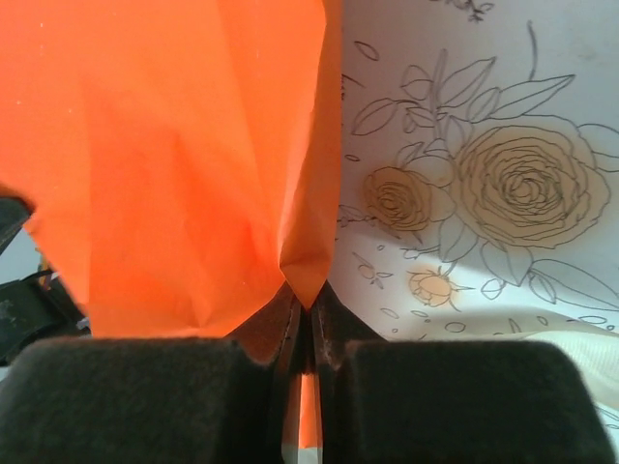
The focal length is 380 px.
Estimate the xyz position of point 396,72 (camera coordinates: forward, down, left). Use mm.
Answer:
(109, -46, -24)

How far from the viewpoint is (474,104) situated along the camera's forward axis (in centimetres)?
10.0

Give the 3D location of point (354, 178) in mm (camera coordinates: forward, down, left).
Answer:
(142, -19, -16)

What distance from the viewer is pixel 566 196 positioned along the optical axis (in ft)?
0.322

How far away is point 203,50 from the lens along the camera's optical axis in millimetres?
136

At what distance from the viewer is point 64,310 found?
17.71 inches

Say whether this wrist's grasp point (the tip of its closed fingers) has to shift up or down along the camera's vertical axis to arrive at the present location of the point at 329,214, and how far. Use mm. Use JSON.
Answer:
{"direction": "up", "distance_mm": 24}

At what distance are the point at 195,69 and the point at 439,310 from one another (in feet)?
0.438

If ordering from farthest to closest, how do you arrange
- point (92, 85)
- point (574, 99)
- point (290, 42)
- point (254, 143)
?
point (92, 85), point (254, 143), point (290, 42), point (574, 99)

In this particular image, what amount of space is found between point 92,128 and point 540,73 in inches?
7.39

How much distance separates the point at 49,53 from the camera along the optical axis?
0.570 feet

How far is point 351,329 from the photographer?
0.088 meters

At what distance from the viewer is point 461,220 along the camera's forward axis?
12.3 centimetres

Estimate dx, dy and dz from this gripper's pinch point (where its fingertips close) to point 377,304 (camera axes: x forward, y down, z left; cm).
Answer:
(2.7, 1.5, -3.2)

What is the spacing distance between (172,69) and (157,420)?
148 mm

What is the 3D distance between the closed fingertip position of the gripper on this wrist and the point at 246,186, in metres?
0.045

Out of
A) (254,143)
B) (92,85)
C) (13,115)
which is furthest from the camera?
(13,115)

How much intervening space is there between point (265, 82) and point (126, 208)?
4.36 inches

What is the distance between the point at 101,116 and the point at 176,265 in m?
0.079

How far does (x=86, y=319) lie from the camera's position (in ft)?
1.513

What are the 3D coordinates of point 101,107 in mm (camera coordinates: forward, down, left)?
(178, -58, 99)

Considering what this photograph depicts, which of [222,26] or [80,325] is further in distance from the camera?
[80,325]

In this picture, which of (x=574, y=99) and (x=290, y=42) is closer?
(x=574, y=99)

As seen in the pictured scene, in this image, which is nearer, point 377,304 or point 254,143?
point 254,143

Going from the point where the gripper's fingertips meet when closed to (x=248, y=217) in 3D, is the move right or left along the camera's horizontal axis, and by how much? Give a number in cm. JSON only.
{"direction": "left", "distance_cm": 2.5}

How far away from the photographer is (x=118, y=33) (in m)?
0.152

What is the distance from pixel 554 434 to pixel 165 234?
179 mm
